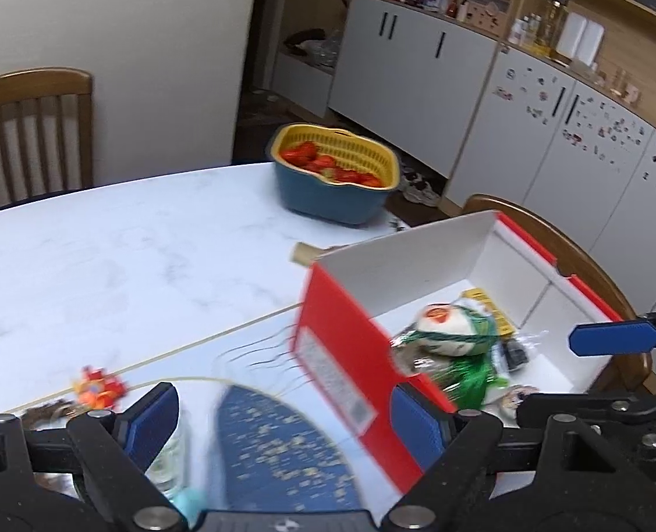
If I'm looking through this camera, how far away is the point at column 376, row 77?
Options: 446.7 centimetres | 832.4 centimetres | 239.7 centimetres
239.7 centimetres
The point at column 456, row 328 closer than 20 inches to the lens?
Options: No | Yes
Yes
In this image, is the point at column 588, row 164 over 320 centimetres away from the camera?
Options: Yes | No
No
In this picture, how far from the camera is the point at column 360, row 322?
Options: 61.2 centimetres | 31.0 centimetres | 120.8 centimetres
31.0 centimetres
